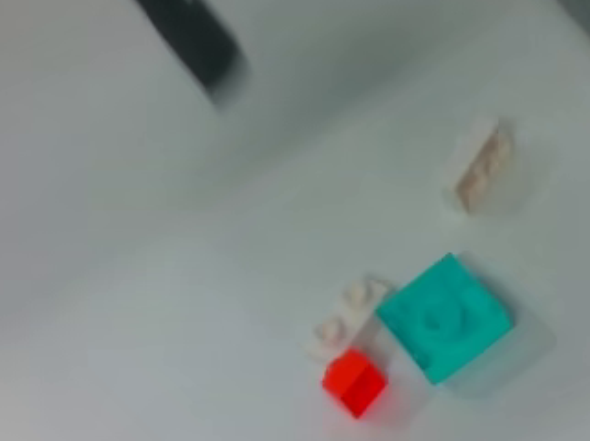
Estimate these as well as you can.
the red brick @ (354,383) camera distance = 34 centimetres
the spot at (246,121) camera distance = 45 centimetres
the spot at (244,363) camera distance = 38 centimetres
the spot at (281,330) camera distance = 38 centimetres
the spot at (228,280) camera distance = 41 centimetres
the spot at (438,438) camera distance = 33 centimetres
